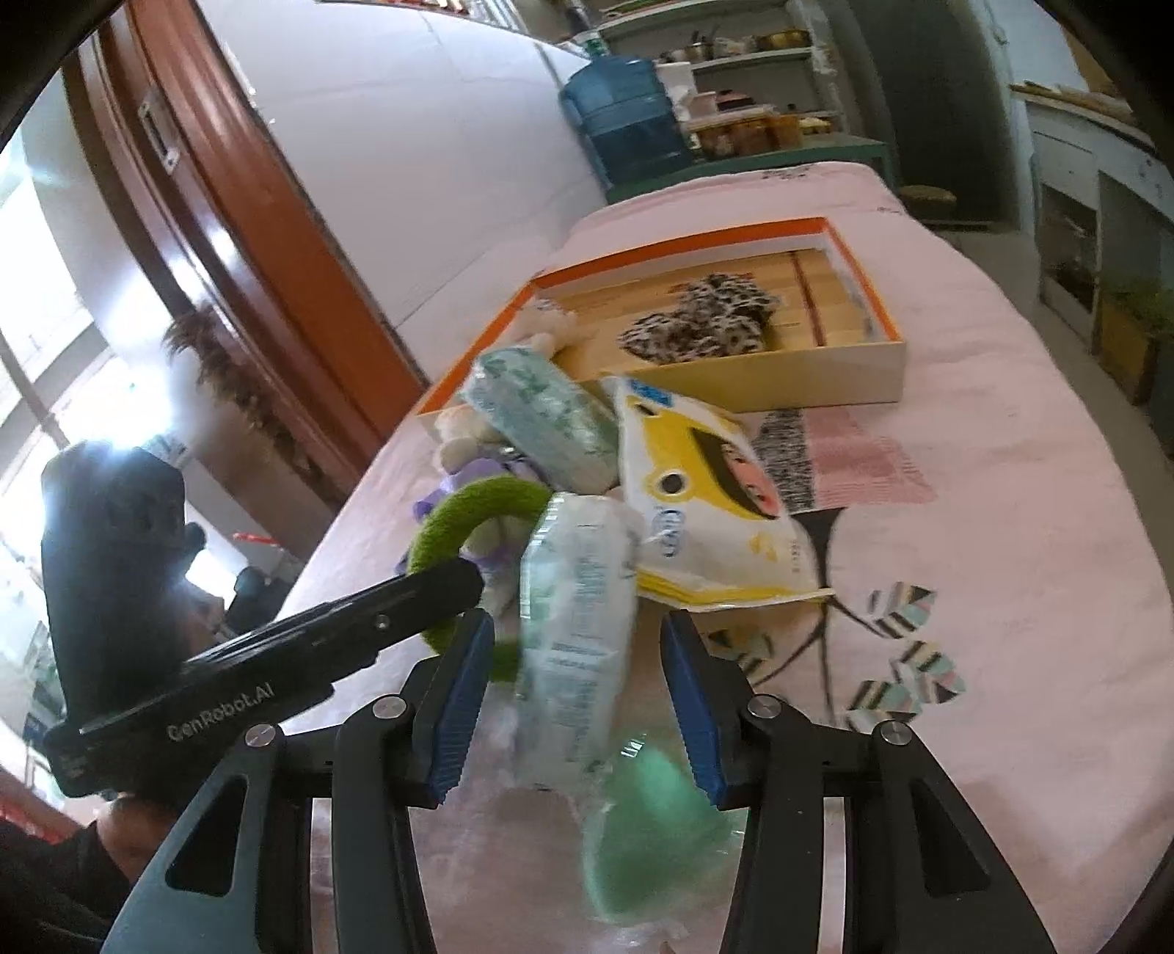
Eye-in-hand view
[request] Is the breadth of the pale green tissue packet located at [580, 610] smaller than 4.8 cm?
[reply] yes
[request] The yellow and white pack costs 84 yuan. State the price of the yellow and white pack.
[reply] 84 yuan.
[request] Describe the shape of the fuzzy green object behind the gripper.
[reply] It is curved like a ring or a letter C.
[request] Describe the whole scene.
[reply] A black gripper reaches over a pink patterned cloth, with plastic-wrapped packets, a yellow and white pack and soft toys in front of it. Behind them is a shallow open box with an orange rim, holding a spotted fuzzy item. Farther back are a blue water jug and shelves of kitchenware, with a reddish-brown frame and bright windows on the left.
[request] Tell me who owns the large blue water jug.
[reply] Can't tell from the photo.
